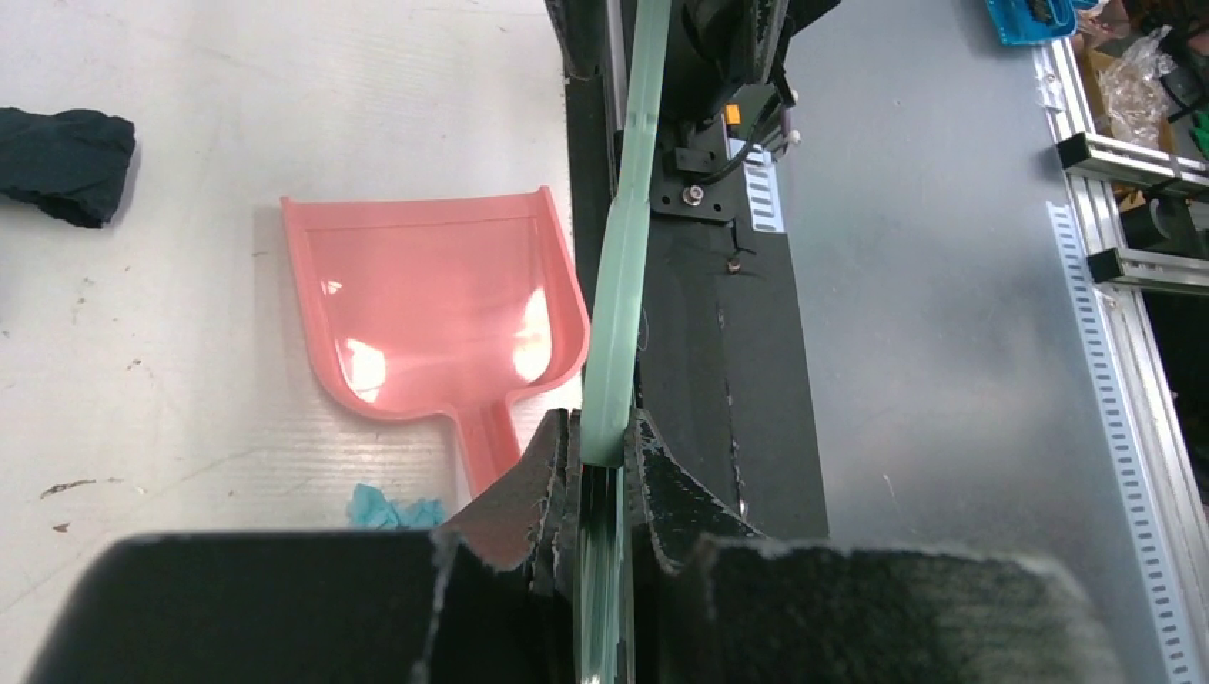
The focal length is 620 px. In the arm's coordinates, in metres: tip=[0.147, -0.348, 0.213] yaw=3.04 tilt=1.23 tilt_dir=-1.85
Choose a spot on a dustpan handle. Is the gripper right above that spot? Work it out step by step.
Dustpan handle: pixel (489, 445)
Going straight down, the gripper lands at: (442, 487)
Gap right in the image: about 0.014 m
Gap up in the image: about 0.018 m
Image right, in the arm's axes = (cos(yaw), sin(yaw)) = (cos(3.04), sin(3.04)) = (-0.995, 0.101)
Image up, in the arm's axes = (-sin(yaw), cos(yaw)) = (-0.101, -0.995)
Move = gap right * image right + gap up * image up = 0.014 * (-0.995, 0.101) + 0.018 * (-0.101, -0.995) = (-0.016, -0.016) m
New position = tip + move = (0.147, -0.348) + (-0.016, -0.016) = (0.131, -0.364) m
Length of the move = sqrt((-0.016)^2 + (-0.016)^2) = 0.023 m
Lined up (within 0.02 m)? 0.023 >= 0.02, so no
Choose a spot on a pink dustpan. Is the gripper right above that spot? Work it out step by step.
Pink dustpan: pixel (438, 285)
Going straight down, the gripper lands at: (442, 487)
Gap right in the image: about -0.013 m
Gap up in the image: about 0.106 m
Image right, in the arm's axes = (cos(yaw), sin(yaw)) = (cos(3.04), sin(3.04)) = (-0.995, 0.101)
Image up, in the arm's axes = (-sin(yaw), cos(yaw)) = (-0.101, -0.995)
Move = gap right * image right + gap up * image up = -0.013 * (-0.995, 0.101) + 0.106 * (-0.101, -0.995) = (0.002, -0.107) m
New position = tip + move = (0.147, -0.348) + (0.002, -0.107) = (0.149, -0.455) m
Length of the move = sqrt(0.002^2 + (-0.107)^2) = 0.107 m
Lined up (within 0.02 m)? 0.107 >= 0.02, so no
